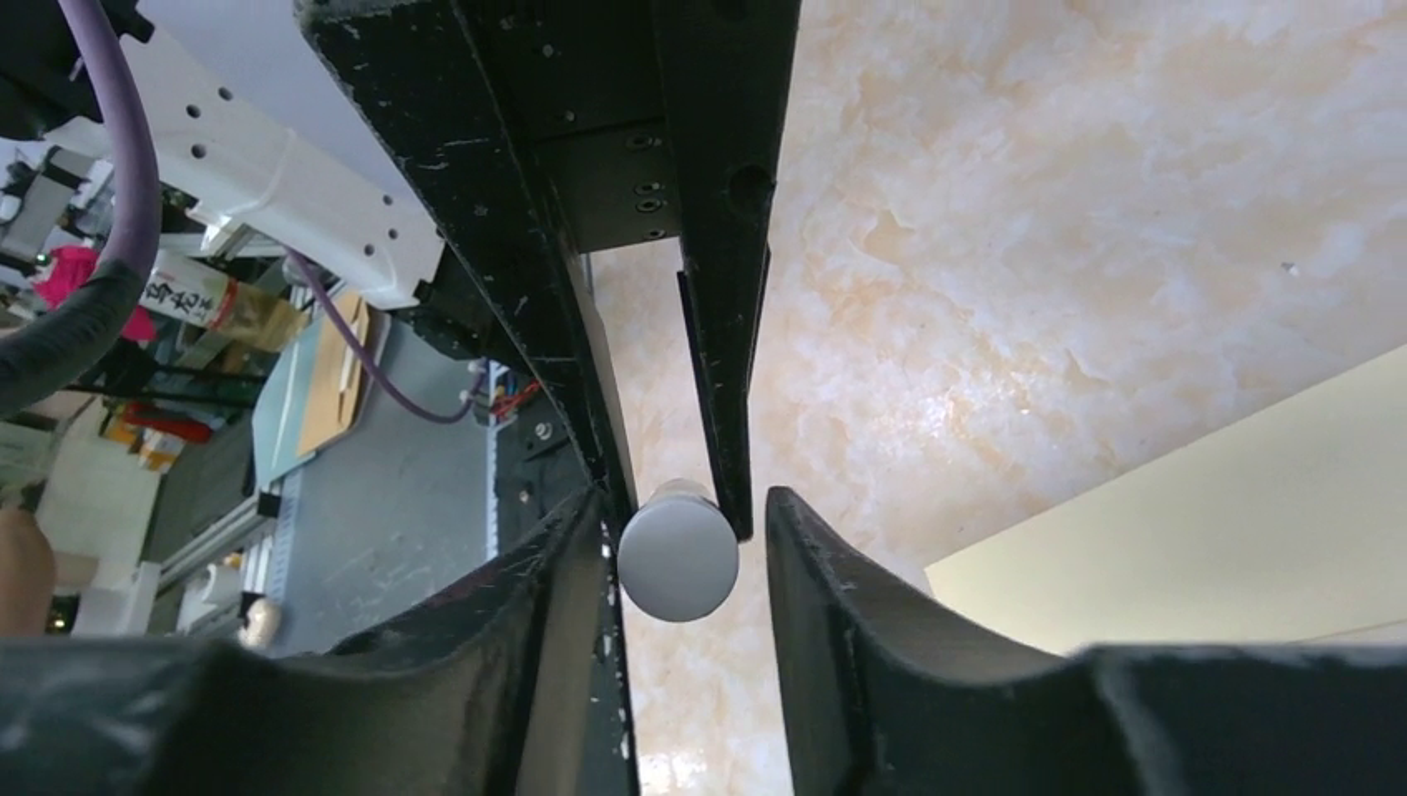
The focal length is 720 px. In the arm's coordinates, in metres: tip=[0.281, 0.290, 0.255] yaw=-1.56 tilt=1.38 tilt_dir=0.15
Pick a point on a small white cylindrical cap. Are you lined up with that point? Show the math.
Small white cylindrical cap: pixel (676, 559)
Spot straight below the gripper: (1001, 640)
Gap right in the image ~ 0.018 m (measured parallel to the ground, though from here the point appears left of the landing spot)
Gap up in the image ~ -0.020 m (measured parallel to the ground, though from here the point appears above the landing spot)
Image right, in the arm's axes = (cos(yaw), sin(yaw)) = (cos(-1.56), sin(-1.56)) = (0.011, -1.000)
Image up, in the arm's axes = (-sin(yaw), cos(yaw)) = (1.000, 0.011)
Move = gap right * image right + gap up * image up = 0.018 * (0.011, -1.000) + (-0.020) * (1.000, 0.011) = (-0.020, -0.018) m
Target = tip + move = (0.281, 0.290) + (-0.020, -0.018) = (0.261, 0.272) m
Distance to move = sqrt((-0.020)**2 + (-0.018)**2) = 0.027 m
Lined up (within 0.02 m)? 0.027 >= 0.02, so no
